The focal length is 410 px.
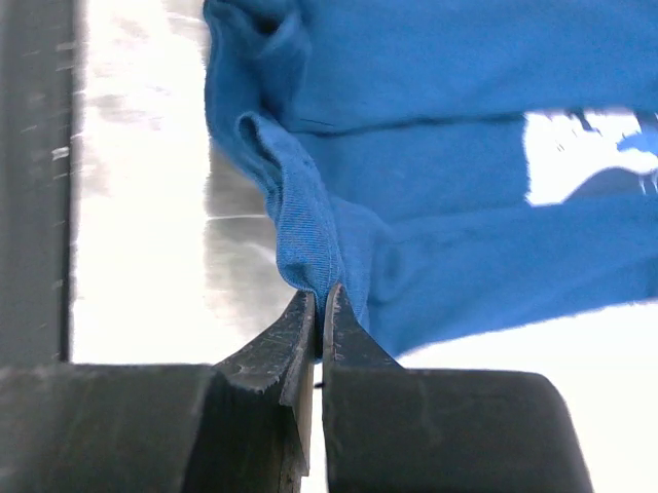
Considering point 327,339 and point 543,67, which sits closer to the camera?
point 327,339

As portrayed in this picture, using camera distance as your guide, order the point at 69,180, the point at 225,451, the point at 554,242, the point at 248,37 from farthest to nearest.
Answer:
the point at 554,242
the point at 69,180
the point at 248,37
the point at 225,451

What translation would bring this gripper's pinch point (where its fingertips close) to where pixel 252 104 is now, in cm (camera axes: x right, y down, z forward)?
(-3.8, -9.1, 5.7)

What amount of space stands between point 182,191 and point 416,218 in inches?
5.79

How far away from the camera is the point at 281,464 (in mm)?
65

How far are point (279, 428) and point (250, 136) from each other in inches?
5.01

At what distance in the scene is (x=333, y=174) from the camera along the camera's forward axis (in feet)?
0.82

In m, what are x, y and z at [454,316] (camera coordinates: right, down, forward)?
(0.076, 0.046, 0.259)

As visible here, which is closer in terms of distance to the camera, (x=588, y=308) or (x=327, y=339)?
(x=327, y=339)

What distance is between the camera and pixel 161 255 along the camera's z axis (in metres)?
0.25

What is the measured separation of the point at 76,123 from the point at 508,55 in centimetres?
27.0

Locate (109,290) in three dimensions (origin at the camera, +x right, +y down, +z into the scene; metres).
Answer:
(-0.140, 0.028, 0.246)

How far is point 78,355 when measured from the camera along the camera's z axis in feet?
0.80

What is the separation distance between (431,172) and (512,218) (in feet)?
0.20

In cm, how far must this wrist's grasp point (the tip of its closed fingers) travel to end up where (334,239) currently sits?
2.1

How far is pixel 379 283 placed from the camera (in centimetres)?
25.1

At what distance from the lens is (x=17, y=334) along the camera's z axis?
0.785ft

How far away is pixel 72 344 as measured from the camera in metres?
0.24

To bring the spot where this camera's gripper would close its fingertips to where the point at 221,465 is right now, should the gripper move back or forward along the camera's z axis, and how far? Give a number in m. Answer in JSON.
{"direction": "back", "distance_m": 0.110}

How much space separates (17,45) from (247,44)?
146 mm

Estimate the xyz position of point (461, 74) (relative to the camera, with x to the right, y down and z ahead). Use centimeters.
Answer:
(7.8, -10.7, 25.2)

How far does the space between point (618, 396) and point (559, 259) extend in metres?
0.11

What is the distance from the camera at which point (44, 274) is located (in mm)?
240

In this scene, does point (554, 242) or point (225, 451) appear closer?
point (225, 451)

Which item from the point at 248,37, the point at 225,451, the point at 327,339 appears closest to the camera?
the point at 225,451

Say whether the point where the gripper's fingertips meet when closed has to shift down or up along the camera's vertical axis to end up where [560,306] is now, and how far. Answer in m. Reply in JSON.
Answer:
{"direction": "down", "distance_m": 0.023}

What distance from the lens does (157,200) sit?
24.7cm
